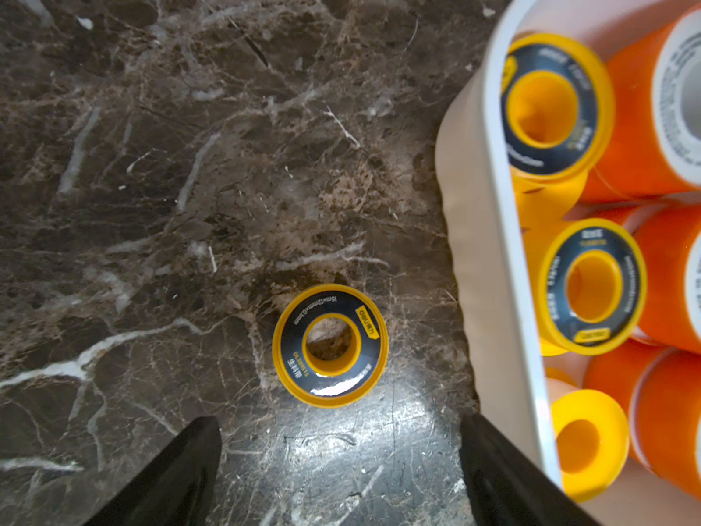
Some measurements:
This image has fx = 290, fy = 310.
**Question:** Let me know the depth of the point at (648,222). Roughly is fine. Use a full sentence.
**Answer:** The camera sees the point at (648,222) at a depth of 146mm.

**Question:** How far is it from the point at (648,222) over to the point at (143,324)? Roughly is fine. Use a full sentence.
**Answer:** The point at (648,222) and the point at (143,324) sit about 248mm from each other.

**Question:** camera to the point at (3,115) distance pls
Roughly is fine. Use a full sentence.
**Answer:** Along the camera's viewing axis, the point at (3,115) is 129mm out.

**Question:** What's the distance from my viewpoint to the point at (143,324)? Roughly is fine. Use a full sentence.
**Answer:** By my estimate, the point at (143,324) is 142mm from the camera.

